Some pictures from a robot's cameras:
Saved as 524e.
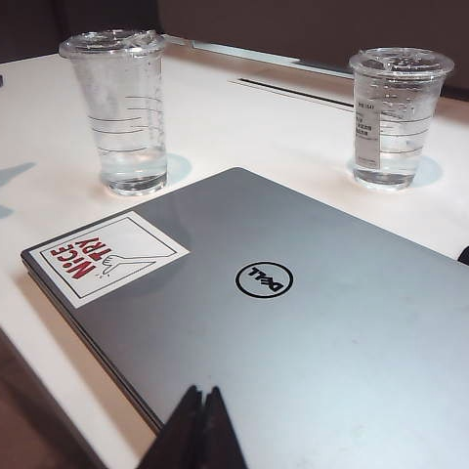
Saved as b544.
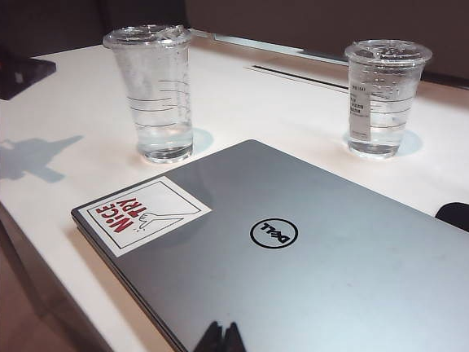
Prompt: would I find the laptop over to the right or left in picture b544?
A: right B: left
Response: A

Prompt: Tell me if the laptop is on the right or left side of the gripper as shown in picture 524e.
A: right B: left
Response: A

